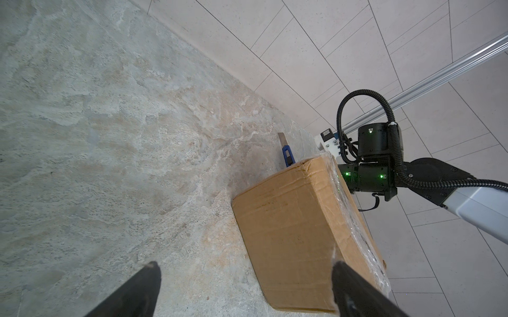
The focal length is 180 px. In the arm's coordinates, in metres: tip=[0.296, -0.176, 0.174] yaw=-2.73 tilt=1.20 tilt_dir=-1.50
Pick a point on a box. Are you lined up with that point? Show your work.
Box: at (289, 233)
Going straight down, the gripper lands at: (145, 288)
Offset right in the image: about 0.144 m
Offset up in the image: about 0.060 m
Image right, in the arm's axes = (cos(yaw), sin(yaw)) = (cos(-2.73), sin(-2.73)) = (-0.916, -0.400)
Image up, in the arm's axes = (-sin(yaw), cos(yaw)) = (0.400, -0.916)
Move = offset right * image right + offset up * image up = 0.144 * (-0.916, -0.400) + 0.060 * (0.400, -0.916) = (-0.108, -0.113) m
Target = tip + move = (0.296, -0.176) + (-0.108, -0.113) = (0.188, -0.289) m
Distance to move = sqrt((-0.108)^2 + (-0.113)^2) = 0.156 m
Lined up (within 0.02 m)? 0.156 >= 0.02, so no
